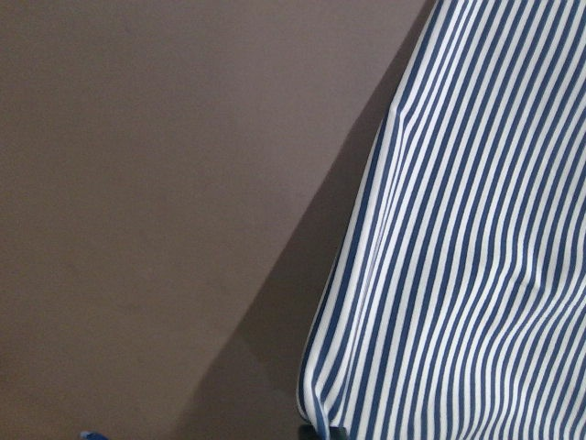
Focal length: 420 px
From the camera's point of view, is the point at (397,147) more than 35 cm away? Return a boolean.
false
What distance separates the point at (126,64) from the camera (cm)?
about 19.9 cm
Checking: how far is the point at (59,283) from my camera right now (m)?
about 0.197 m
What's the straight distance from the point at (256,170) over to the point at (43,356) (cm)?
about 13.2 cm
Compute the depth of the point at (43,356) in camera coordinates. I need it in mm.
about 197 mm
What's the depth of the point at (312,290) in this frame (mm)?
about 207 mm
